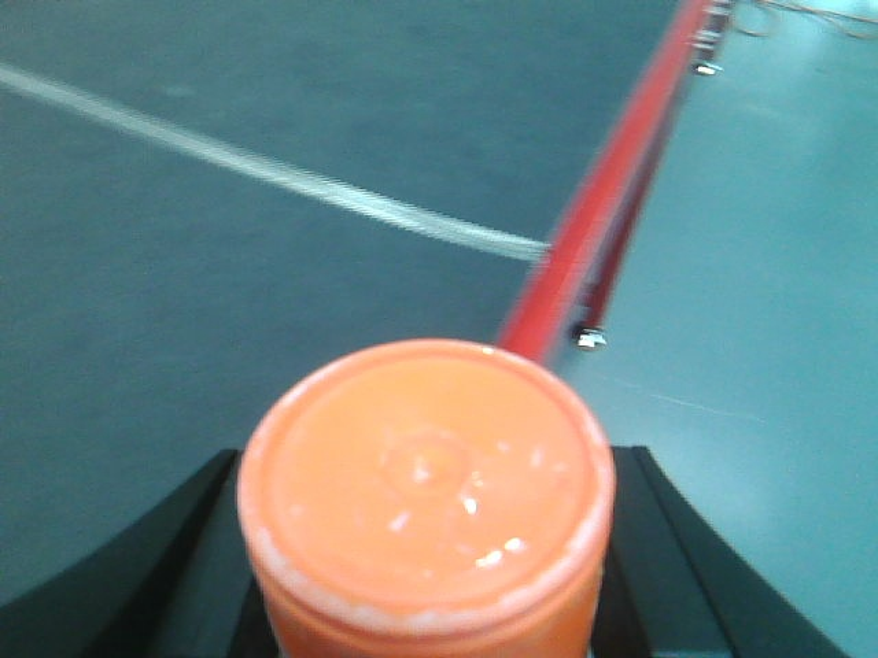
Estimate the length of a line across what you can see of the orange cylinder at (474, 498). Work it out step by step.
Actual span ~ 4.6 cm
Edges: (238, 498), (612, 498)
Span in pixels = 612 - 238 = 374 px
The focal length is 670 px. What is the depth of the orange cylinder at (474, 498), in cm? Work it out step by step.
Distance = focal length * actual span / span in pixels = 670 * 4.6 / 374 = 8.2 cm
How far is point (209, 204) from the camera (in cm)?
60.3
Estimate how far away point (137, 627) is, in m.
0.075
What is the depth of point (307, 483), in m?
0.085
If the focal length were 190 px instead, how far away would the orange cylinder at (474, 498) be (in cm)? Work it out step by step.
Distance = focal length * actual span / span in pixels = 190 * 4.6 / 374 = 2.3 cm
